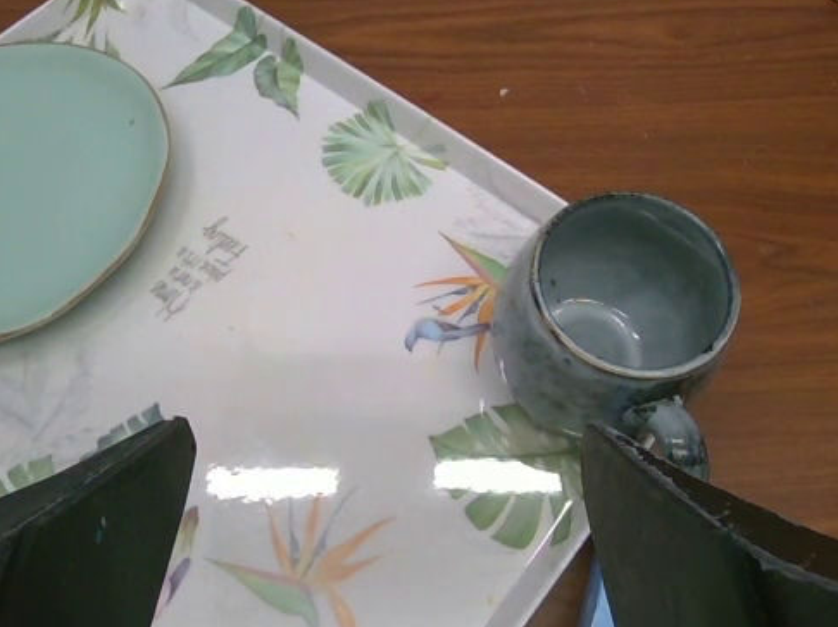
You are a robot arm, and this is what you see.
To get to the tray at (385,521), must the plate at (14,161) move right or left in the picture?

right

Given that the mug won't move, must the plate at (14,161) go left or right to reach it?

right

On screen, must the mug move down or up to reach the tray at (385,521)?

down

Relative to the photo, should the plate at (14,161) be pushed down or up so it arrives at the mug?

down

